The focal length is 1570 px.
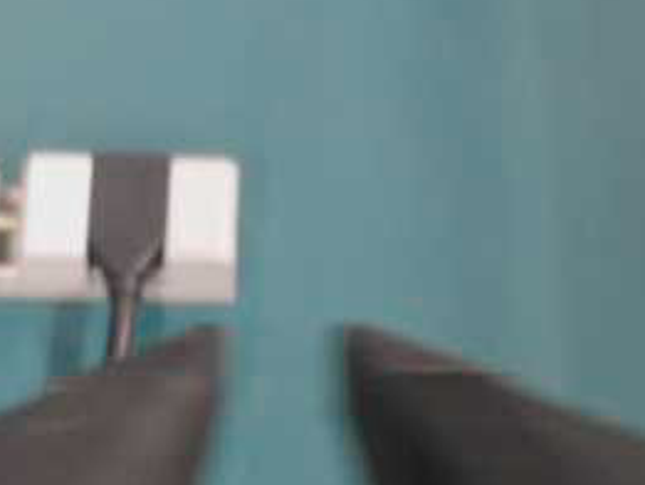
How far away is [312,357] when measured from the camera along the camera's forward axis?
368mm

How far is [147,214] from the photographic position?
34.7 centimetres

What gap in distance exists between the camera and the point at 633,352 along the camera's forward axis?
0.374m

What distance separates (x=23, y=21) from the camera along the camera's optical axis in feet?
1.329

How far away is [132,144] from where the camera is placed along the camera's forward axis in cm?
39.1

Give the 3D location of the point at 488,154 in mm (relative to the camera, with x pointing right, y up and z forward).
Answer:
(41, 22, 396)

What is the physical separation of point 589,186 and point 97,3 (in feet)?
0.442

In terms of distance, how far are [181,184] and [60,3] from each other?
0.277ft

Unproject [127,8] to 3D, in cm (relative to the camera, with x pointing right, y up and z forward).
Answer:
(-5.1, 6.1, 40.9)

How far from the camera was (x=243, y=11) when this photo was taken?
411mm

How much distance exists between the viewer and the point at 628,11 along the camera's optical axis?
418 mm

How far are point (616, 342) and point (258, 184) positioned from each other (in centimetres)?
9.4

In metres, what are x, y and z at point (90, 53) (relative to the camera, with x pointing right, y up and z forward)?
(-0.060, 0.049, 0.402)

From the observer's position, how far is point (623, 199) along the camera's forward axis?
0.393m

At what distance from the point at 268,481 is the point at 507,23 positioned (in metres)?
0.139

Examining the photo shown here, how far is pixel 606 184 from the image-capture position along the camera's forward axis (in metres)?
0.394

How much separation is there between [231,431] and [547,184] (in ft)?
0.333

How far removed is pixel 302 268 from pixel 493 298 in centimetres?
4.6
